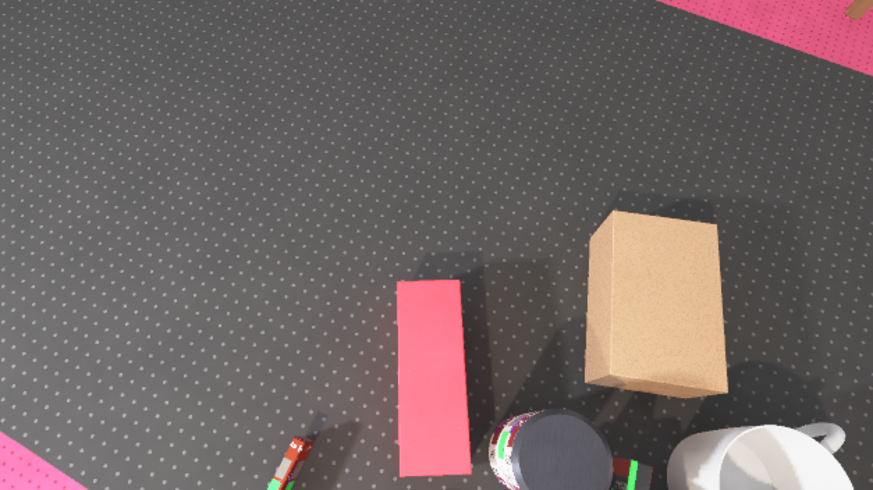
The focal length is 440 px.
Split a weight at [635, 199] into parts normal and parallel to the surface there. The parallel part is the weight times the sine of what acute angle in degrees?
0
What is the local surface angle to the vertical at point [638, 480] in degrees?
90
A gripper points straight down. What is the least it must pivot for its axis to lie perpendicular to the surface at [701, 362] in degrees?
0
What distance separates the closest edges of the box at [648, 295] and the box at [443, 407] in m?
0.118
